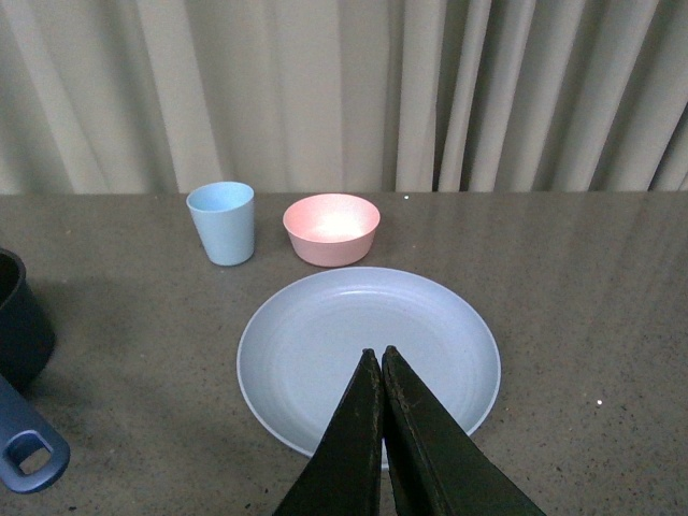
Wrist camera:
Prompt: Which is closer to the camera if you compare point <358, 246> and point <671, 108>?
[1] point <358, 246>
[2] point <671, 108>
Response: [1]

Prompt: Please report how much more distance separates the camera from point <395, 295> than from point <166, 462>.
[1] 33 cm
[2] 21 cm
[3] 14 cm
[4] 51 cm
Response: [3]

Prompt: In this picture, how far from the camera is point <648, 90>?
[1] 122 cm
[2] 30 cm
[3] 60 cm
Response: [3]

Prompt: Give the 3D distance separating point <671, 108> and point <358, 246>.
[1] 49 cm
[2] 31 cm
Response: [1]

Prompt: Depth estimate for point <560, 304>, please.
[1] 26 cm
[2] 81 cm
[3] 46 cm
[4] 144 cm
Response: [3]

